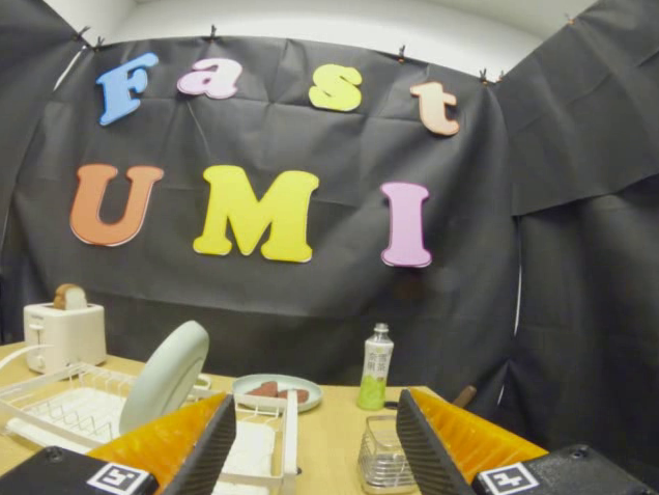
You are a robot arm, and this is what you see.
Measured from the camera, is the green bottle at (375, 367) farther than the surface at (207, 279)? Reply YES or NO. NO
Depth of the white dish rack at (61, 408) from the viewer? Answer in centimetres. About 34.0cm
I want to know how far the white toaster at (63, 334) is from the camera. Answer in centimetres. About 48.8cm
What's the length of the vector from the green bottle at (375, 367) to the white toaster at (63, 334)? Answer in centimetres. About 65.5cm
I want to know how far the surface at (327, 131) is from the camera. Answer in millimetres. About 1048mm
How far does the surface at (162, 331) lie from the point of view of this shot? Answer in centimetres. About 84.7cm
